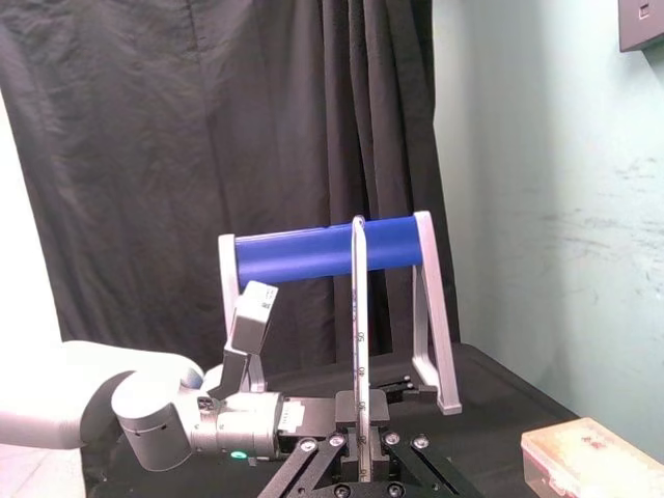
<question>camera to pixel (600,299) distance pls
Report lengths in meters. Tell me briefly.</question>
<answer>Pixel (600,299) has a depth from the camera of 0.803 meters.</answer>
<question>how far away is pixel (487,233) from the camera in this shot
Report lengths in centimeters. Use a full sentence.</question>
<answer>From the viewpoint of this photo, pixel (487,233) is 117.1 centimeters away.</answer>
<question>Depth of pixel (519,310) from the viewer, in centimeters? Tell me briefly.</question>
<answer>Pixel (519,310) is at a depth of 107.7 centimeters.</answer>
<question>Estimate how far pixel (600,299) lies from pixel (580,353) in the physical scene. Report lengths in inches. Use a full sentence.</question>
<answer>Measured point to point, pixel (580,353) and pixel (600,299) are 5.9 inches apart.</answer>
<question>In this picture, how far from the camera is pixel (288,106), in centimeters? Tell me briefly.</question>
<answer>Pixel (288,106) has a depth from the camera of 118.9 centimeters.</answer>
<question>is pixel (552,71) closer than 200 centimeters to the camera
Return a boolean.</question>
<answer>True</answer>
